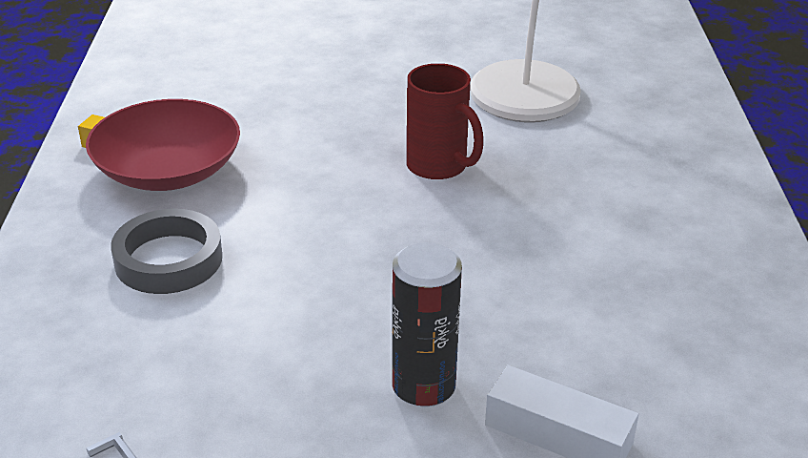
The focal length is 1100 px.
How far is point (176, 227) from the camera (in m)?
1.07
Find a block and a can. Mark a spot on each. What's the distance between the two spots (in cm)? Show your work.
Block: pixel (558, 417), depth ≈ 84.3 cm
Can: pixel (425, 323), depth ≈ 83.9 cm
Offset across the image ≈ 12.5 cm
Depth offset = 84.3 − 83.9 = 0.4 cm
Total distance = √(offset across the image² + depth offset²) = √(12.5² + 0.4²) = 12.5 cm
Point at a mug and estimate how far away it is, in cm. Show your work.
Location: (440, 121)
Edges: (444, 64), (444, 178)
Apparent span = 178 − 64 = 114 px
True span ≈ 12.0 cm
Distance from the camera = focal length × true span / apparent span = 1100 × 12.0 / 114 = 115.8 cm
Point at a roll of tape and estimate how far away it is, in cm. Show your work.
Location: (171, 272)
Edges: (112, 259), (220, 243)
Apparent span = √((220 − 112)² + (259 − 243)²) = 109 px
True span ≈ 9.9 cm
Distance from the camera = focal length × true span / apparent span = 1100 × 9.9 / 109 = 99.9 cm
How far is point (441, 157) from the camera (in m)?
1.15
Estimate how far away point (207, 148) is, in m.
1.20
